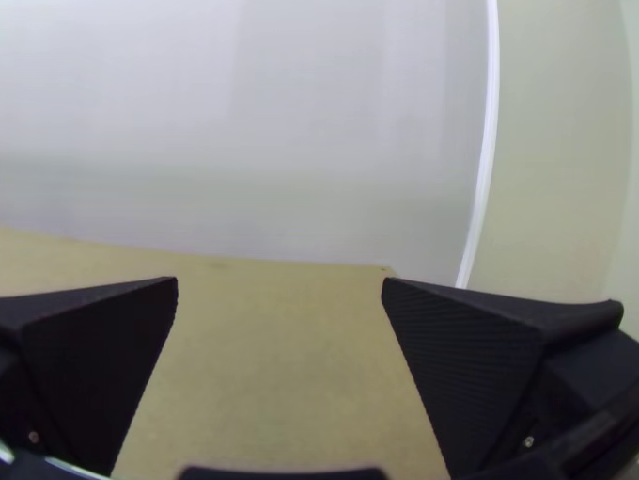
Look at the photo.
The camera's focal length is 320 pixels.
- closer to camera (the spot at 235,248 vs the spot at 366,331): spot at 366,331
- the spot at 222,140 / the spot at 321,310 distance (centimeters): 36.4
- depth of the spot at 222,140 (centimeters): 56.6
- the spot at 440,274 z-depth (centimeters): 75.8
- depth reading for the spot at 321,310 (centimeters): 42.0
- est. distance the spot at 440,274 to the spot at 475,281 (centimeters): 11.3
